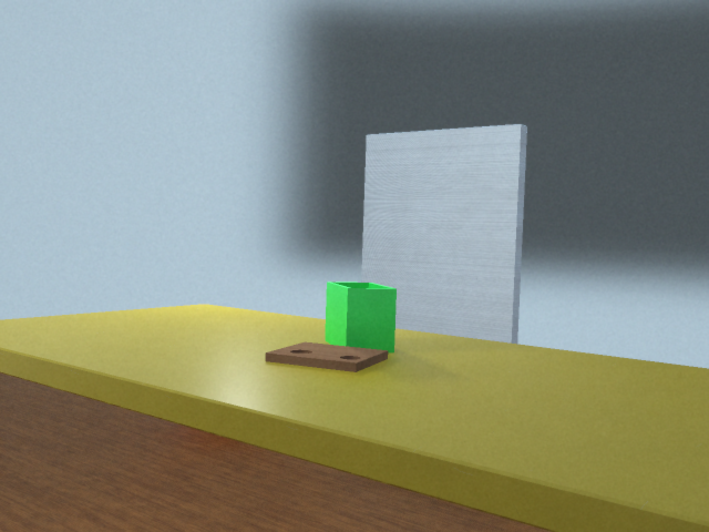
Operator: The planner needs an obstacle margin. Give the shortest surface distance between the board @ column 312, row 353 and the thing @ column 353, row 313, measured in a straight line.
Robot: 0.5 centimetres.
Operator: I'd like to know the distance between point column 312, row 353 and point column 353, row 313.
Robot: 8.9 centimetres.
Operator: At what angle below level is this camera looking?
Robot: 3 deg.
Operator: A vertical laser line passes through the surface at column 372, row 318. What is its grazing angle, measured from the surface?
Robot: 0 deg.
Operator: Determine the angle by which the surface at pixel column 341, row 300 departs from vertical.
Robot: 0 deg.
